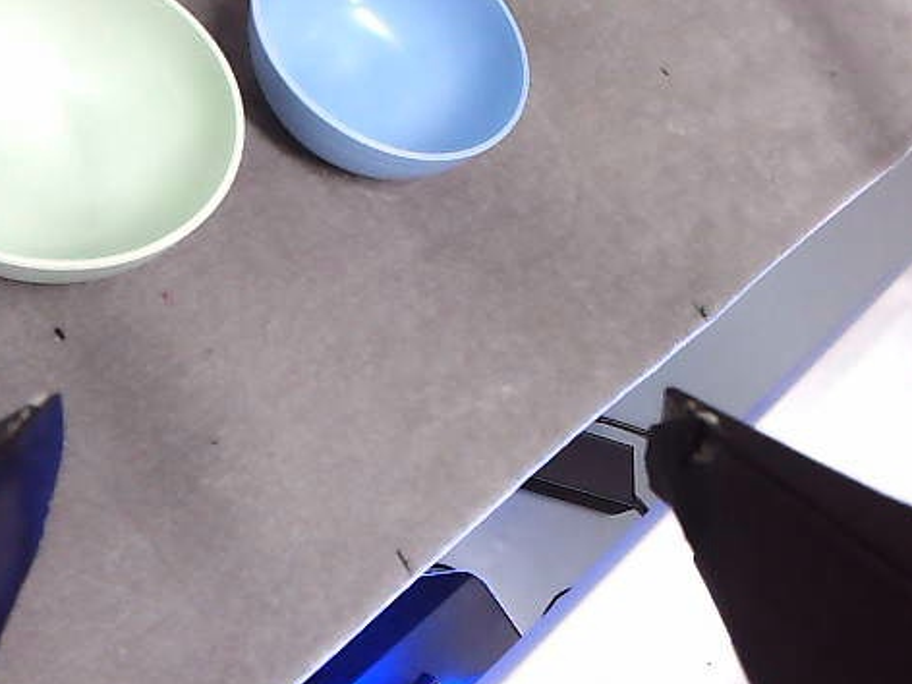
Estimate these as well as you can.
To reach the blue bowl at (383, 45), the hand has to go right.
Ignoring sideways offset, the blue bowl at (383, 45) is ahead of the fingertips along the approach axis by 13.6 inches.
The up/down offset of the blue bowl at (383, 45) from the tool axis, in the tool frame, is 0.4 inches up.
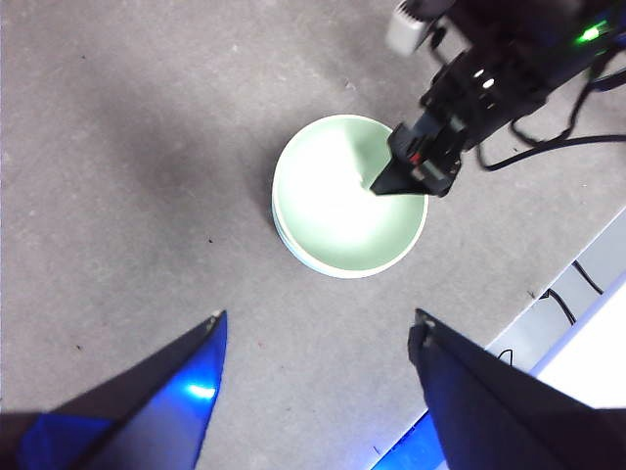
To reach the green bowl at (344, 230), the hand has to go right.
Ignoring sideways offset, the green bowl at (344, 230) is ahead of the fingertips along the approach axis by 11.6 inches.
